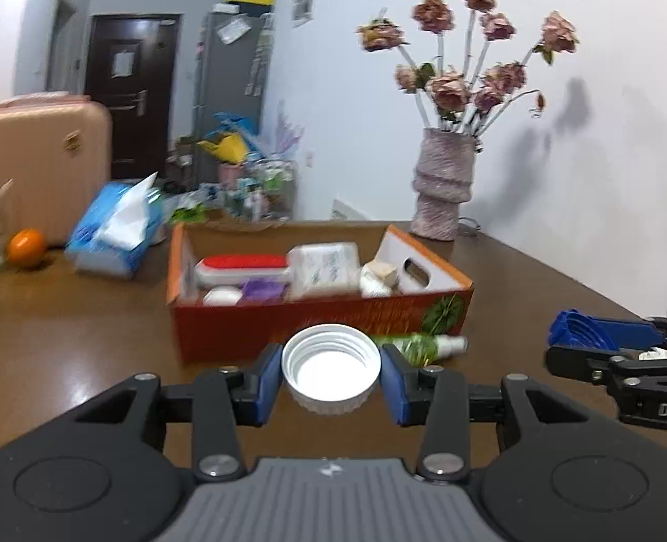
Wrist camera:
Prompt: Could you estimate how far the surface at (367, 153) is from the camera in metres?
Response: 1.522

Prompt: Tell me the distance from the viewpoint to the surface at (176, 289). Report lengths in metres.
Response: 0.325

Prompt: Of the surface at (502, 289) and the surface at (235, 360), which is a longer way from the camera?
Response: surface at (502, 289)

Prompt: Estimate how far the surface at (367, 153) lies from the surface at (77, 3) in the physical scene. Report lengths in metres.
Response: 3.832

